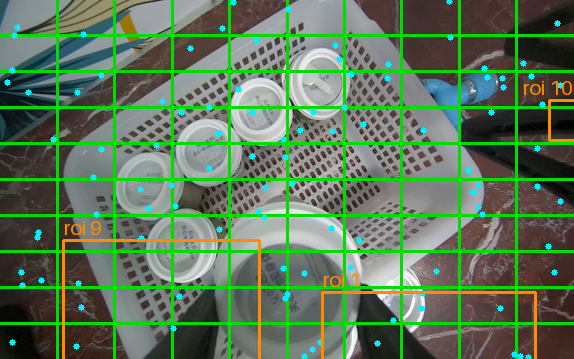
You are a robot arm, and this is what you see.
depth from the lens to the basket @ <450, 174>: 19.6 cm
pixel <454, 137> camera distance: 18.9 cm
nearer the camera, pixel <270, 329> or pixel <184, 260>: pixel <270, 329>
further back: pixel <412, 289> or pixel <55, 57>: pixel <55, 57>
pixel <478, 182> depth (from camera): 18.2 cm
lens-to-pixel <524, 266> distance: 26.9 cm
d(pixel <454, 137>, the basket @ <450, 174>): 3.3 cm
